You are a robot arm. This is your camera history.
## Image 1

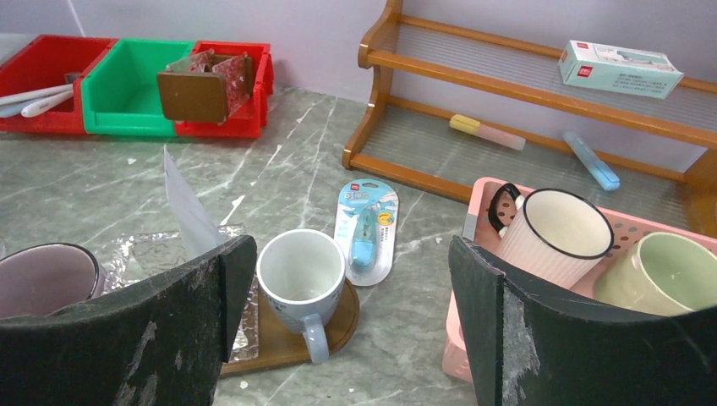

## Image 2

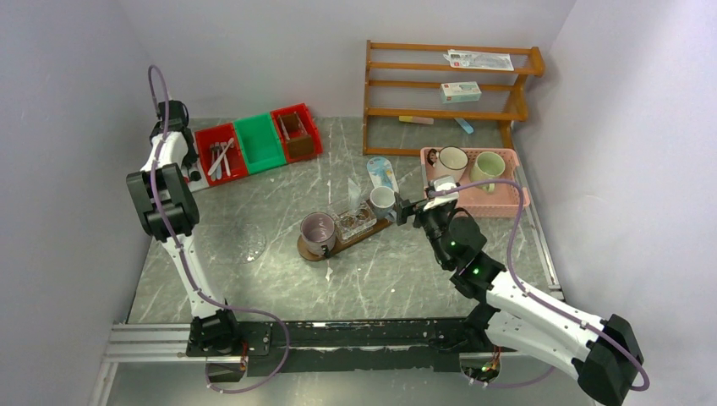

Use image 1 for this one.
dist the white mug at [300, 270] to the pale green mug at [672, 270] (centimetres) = 38
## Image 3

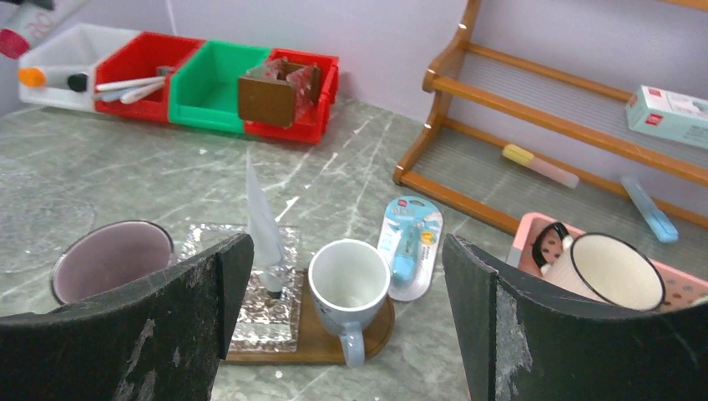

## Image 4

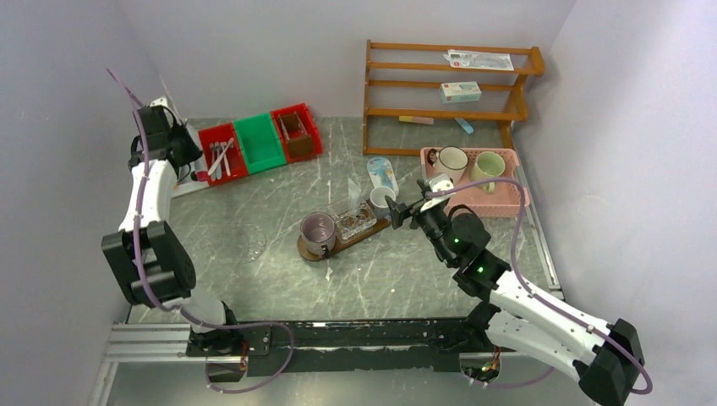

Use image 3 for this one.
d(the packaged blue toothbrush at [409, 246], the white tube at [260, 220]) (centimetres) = 22
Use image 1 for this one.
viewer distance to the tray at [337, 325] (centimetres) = 34
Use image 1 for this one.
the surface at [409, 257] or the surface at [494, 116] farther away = surface at [494, 116]
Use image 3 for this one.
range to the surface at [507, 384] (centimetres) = 8
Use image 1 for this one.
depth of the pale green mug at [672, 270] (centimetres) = 37
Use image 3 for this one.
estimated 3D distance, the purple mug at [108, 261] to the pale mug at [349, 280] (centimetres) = 22
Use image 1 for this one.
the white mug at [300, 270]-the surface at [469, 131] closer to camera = white mug at [300, 270]
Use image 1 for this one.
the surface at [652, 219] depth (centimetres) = 49
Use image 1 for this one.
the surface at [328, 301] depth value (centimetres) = 28
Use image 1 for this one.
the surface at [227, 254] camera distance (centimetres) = 12
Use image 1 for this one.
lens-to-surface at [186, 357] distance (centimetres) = 9
